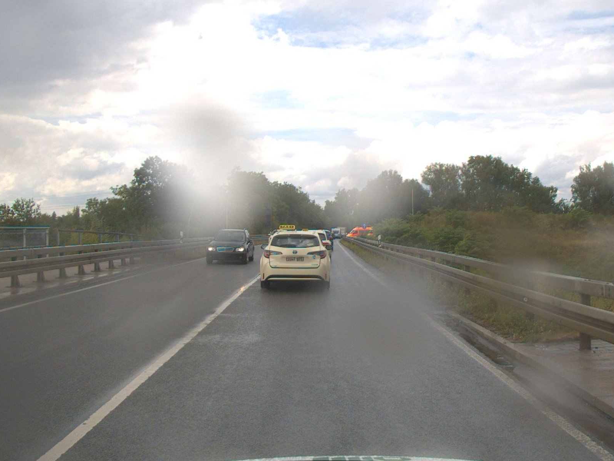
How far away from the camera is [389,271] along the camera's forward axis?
22001 mm

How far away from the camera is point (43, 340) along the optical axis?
27.9 ft

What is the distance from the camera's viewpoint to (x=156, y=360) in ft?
24.3

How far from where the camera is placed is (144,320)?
10279 millimetres

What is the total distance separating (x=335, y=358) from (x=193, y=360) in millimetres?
1676

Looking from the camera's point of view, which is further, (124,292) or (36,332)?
(124,292)

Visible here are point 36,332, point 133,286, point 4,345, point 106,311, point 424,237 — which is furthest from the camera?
point 424,237

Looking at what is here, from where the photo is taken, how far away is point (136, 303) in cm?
1257

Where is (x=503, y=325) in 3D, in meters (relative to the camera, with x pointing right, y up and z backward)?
(3.13, -1.44, -9.78)

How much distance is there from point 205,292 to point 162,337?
5980 millimetres

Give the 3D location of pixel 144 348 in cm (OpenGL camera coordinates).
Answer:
(-208, -144, -806)

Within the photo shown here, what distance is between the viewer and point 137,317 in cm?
1094

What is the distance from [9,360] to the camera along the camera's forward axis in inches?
290

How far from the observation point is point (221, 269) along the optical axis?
22848 mm

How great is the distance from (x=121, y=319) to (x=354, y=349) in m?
4.44

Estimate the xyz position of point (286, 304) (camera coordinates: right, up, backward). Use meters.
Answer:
(-0.42, -1.44, -12.70)

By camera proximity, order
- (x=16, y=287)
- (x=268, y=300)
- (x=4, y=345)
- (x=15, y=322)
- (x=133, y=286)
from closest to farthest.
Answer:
(x=4, y=345)
(x=15, y=322)
(x=268, y=300)
(x=16, y=287)
(x=133, y=286)

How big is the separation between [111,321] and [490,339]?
236 inches

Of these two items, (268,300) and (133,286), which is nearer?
(268,300)

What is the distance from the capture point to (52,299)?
1307cm

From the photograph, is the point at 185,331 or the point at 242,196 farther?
the point at 242,196

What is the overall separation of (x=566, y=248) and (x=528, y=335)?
243ft

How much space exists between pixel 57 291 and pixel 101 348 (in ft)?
24.1
